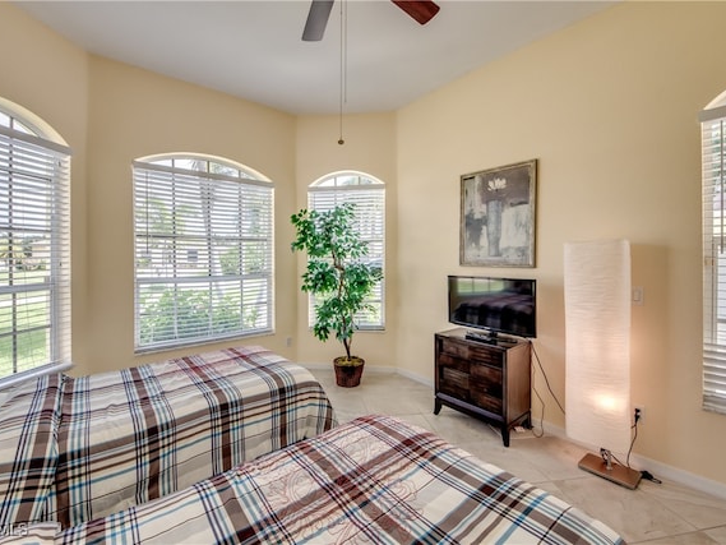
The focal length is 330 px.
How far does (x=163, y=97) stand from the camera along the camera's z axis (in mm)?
3025

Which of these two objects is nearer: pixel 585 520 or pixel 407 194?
pixel 585 520

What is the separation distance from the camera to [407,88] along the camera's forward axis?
3365 millimetres

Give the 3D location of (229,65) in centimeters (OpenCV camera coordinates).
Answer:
(-122, -187, 289)

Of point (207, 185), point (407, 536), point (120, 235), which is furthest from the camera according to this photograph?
point (207, 185)

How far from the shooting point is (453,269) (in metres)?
3.33

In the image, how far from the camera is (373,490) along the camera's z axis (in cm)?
106

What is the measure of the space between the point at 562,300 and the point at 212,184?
11.3 feet

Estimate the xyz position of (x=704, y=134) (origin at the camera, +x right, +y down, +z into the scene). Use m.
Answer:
(2.03, -0.82, 2.03)

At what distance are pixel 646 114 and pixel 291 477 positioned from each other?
2.92 metres

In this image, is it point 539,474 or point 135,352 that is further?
point 135,352

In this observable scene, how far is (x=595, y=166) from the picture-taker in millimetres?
2418

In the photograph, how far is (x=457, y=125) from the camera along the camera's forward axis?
3.26 metres

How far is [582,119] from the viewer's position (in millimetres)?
2468

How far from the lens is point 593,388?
217 centimetres

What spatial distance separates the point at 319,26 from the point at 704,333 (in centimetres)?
293

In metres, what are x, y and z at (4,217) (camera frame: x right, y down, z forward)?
(-2.50, -0.38, 2.15)

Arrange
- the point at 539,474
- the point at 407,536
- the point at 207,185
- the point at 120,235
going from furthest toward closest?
1. the point at 207,185
2. the point at 120,235
3. the point at 539,474
4. the point at 407,536

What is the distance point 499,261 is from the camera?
116 inches

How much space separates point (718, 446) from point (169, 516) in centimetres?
285

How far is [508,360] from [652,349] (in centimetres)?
86

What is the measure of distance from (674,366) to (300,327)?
3.33 meters

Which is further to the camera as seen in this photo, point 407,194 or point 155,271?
point 407,194
